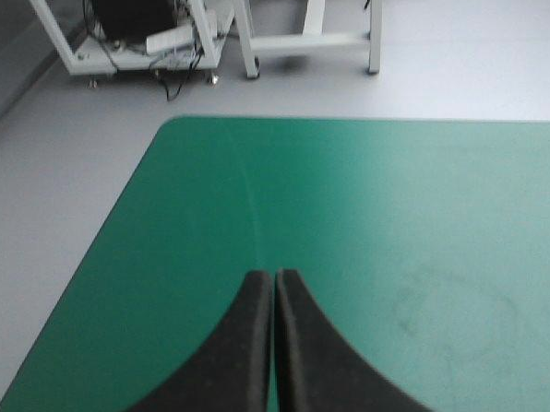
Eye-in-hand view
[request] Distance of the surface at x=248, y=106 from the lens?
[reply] 1880 mm.
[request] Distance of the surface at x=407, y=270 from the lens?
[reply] 419 mm.
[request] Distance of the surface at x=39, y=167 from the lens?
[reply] 1808 mm.
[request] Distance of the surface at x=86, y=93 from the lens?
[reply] 2130 mm.
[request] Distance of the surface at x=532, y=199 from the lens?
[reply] 461 mm.
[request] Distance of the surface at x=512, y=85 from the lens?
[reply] 1764 mm.
